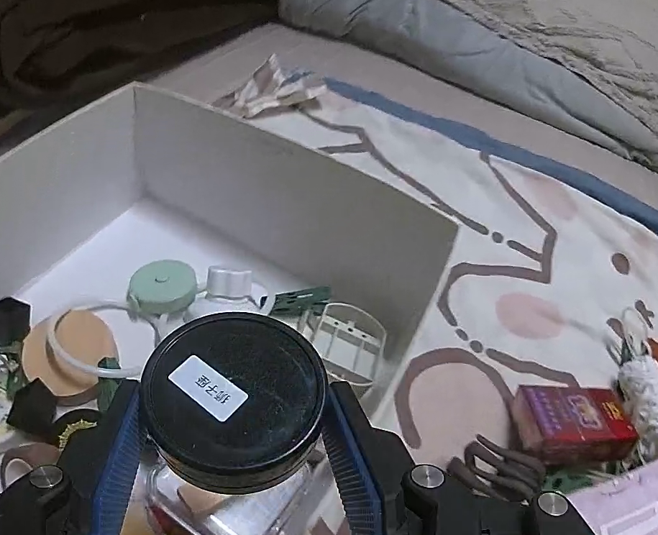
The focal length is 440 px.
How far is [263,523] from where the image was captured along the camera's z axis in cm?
20.3

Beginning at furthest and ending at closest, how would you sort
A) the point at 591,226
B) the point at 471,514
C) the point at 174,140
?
1. the point at 591,226
2. the point at 174,140
3. the point at 471,514

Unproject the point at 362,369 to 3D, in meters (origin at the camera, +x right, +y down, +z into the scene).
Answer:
(0.023, 0.064, 0.278)

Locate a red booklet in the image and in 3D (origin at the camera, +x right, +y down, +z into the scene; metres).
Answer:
(574,421), at (0.164, 0.095, 0.244)

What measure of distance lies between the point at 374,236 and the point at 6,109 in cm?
48.4

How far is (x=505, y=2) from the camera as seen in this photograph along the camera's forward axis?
0.608m

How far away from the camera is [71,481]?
0.066 meters

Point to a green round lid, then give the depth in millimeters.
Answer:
[162,285], 295 millimeters

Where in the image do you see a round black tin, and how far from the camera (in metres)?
(233, 403), 0.103 metres

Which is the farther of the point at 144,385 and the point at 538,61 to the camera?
the point at 538,61

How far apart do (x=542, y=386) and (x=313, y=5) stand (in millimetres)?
681

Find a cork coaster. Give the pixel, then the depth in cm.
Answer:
[76,348], 24.7 cm

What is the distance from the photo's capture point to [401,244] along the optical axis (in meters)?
0.276

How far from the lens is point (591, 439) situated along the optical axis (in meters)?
0.231

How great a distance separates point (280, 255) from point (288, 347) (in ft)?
0.728

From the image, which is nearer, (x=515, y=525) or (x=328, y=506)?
(x=515, y=525)

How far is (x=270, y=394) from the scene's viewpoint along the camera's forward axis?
0.107 m

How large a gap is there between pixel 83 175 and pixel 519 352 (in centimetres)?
36.2

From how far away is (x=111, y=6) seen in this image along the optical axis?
40.9 cm

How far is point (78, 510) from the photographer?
62mm

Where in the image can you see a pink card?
(632, 518)

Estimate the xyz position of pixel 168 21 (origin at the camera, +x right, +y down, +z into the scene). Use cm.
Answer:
(-20.3, -34.2, 51.4)
